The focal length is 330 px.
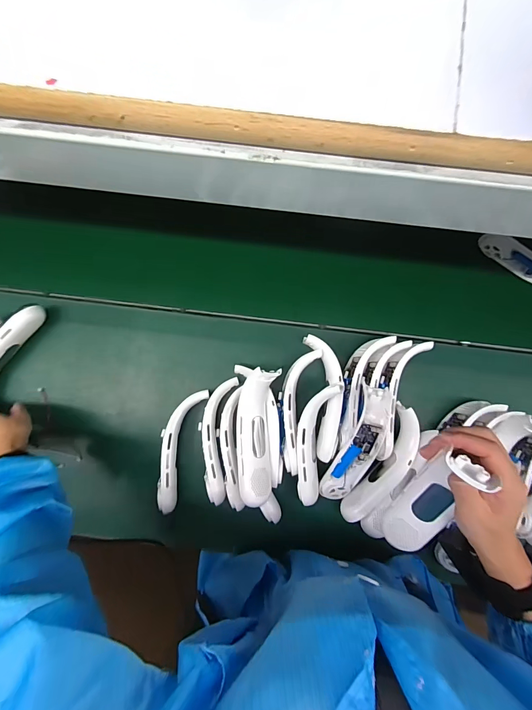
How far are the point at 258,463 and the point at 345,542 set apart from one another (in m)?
0.203

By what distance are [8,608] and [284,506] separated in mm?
407

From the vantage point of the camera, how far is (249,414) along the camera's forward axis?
50.2 centimetres

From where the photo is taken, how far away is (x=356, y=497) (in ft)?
1.733

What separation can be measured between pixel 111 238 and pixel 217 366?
1.369ft

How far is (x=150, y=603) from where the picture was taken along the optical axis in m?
0.519

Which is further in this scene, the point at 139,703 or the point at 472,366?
the point at 472,366

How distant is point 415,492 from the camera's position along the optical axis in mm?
356

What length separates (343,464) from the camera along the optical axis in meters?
0.498

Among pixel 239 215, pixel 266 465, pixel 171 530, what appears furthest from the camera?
pixel 239 215

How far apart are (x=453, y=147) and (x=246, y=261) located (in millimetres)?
764

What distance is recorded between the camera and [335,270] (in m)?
0.809

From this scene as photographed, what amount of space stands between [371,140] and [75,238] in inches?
29.36

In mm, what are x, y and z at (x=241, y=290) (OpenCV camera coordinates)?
(-67, -174, 902)

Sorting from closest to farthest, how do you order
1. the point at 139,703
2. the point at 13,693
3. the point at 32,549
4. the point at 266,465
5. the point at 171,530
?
the point at 13,693
the point at 139,703
the point at 32,549
the point at 266,465
the point at 171,530

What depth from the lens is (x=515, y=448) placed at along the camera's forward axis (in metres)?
0.534

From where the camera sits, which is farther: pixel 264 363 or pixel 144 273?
pixel 144 273

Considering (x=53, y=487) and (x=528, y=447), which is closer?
(x=53, y=487)

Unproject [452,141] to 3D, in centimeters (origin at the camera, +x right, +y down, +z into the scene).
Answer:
(6.8, -7.7, 12.1)

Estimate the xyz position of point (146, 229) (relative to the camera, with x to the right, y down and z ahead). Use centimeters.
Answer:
(-27.3, -28.8, 76.2)

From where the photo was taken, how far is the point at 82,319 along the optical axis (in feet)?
1.843

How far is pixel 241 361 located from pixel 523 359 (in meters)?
0.477

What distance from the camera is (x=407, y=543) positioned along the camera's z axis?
37.5 cm
